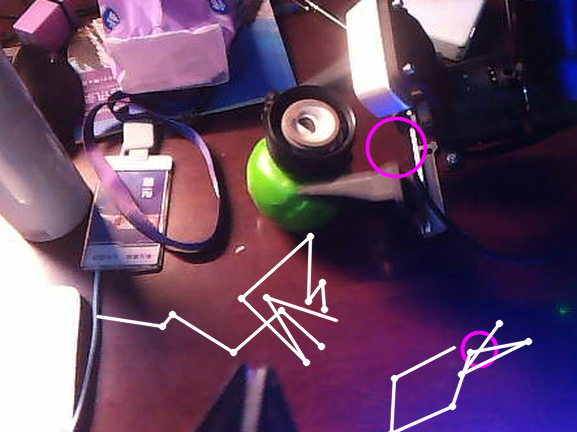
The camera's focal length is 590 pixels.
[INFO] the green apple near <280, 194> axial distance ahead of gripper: 11.4 inches
